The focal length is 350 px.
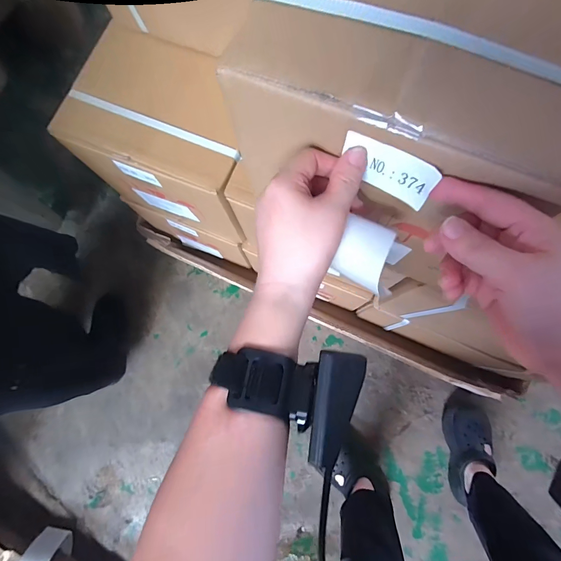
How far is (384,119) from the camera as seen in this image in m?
0.219

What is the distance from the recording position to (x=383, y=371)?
1.019 m

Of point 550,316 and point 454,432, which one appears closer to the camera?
point 550,316

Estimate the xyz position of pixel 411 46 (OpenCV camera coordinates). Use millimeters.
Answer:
(83, -149, 221)

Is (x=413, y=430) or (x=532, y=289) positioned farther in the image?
(x=413, y=430)

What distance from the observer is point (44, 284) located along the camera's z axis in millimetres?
1094

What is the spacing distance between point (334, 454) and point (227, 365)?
88mm

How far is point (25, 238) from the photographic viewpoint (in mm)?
710

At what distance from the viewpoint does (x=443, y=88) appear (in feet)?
0.716

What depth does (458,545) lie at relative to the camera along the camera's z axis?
2.997 ft

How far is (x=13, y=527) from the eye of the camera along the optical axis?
101.8 centimetres

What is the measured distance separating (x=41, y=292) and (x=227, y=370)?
3.701 feet

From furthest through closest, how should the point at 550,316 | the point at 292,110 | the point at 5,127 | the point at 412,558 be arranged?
the point at 5,127 → the point at 412,558 → the point at 292,110 → the point at 550,316

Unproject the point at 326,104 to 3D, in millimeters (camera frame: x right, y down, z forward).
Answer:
(29, -114, 225)

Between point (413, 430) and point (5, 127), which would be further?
point (5, 127)

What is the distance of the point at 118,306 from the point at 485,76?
3.484ft

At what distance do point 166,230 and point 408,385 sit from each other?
0.794 metres

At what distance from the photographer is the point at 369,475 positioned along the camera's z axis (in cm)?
93.9

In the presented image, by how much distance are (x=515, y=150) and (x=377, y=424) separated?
92.1 centimetres

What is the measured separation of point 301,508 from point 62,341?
749mm

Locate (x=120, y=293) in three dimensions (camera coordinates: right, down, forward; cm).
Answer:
(-48.7, 4.1, 106.3)

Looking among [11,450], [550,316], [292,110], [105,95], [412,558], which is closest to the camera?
[550,316]

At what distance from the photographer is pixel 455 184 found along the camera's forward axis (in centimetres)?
23.1
